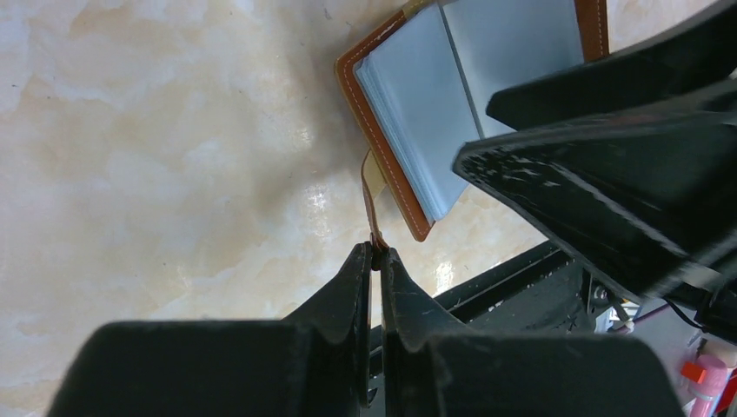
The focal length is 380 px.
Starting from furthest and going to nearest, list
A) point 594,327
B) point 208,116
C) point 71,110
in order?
1. point 594,327
2. point 208,116
3. point 71,110

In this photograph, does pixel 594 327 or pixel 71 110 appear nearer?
pixel 71 110

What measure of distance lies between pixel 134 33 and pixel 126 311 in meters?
0.111

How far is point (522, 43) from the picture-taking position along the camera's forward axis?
0.191 m

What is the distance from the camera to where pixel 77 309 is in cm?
14.8

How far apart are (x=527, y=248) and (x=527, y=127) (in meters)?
0.147

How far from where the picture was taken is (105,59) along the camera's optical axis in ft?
0.433

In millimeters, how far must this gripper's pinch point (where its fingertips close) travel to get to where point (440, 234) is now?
106

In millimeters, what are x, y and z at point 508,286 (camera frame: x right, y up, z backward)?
(111, -64, -309)

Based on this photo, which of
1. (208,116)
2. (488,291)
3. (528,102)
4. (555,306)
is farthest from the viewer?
(555,306)

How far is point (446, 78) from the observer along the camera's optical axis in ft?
0.623

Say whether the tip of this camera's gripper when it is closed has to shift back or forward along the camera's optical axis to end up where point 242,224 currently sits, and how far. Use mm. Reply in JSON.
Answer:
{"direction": "forward", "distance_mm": 25}

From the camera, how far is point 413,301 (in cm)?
8.9

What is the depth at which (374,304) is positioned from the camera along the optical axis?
8.8 centimetres

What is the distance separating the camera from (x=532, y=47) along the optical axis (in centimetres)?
19.2

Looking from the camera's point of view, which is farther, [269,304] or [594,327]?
[594,327]

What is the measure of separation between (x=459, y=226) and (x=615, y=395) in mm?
228

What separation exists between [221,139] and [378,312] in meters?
0.113

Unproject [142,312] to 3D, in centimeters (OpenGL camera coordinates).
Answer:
(-10.0, -4.5, -16.1)

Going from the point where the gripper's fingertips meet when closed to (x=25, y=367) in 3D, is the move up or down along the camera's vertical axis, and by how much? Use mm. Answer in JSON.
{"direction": "down", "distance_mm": 42}

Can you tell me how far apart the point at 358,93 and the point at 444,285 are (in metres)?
0.154

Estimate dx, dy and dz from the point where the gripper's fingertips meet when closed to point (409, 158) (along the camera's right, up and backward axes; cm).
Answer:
(1.7, 4.4, -3.3)

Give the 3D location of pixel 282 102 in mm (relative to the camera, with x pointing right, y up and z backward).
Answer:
(-41, 48, -169)

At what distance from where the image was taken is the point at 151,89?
0.142 metres

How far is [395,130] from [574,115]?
0.274 feet

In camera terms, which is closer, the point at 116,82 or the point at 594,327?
the point at 116,82

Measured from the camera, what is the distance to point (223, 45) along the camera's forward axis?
0.151 metres
